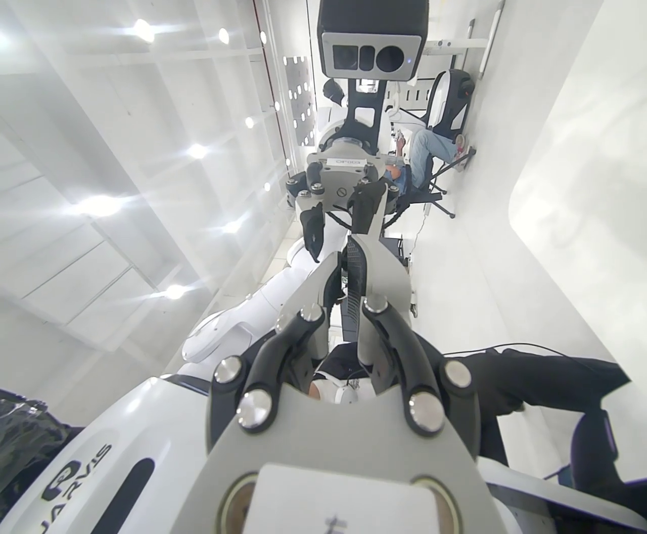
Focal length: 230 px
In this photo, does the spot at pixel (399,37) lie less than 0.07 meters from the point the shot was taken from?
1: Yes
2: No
2
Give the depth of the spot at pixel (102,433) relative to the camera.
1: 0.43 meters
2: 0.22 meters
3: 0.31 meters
3
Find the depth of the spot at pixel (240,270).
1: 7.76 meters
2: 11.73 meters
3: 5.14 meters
3
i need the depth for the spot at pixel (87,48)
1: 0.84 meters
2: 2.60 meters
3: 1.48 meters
2
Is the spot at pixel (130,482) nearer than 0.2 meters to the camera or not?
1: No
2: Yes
1
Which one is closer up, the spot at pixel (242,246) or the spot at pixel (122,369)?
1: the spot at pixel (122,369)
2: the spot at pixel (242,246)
1
